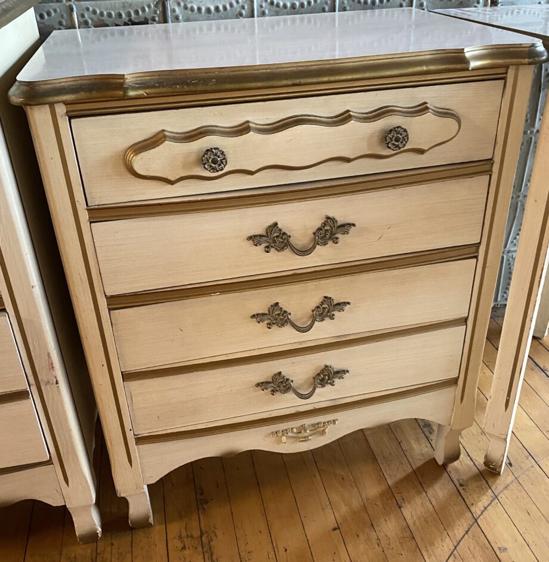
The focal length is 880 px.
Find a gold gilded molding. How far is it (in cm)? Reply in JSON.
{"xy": [273, 74], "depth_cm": 127.1}
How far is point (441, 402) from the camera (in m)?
1.682
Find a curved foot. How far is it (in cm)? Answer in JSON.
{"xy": [86, 522], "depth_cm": 163.1}
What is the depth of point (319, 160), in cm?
134.9
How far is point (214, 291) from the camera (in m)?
1.423
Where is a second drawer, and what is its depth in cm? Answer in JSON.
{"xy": [307, 232], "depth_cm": 141.1}
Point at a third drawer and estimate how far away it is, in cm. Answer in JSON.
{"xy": [302, 306], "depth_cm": 148.1}
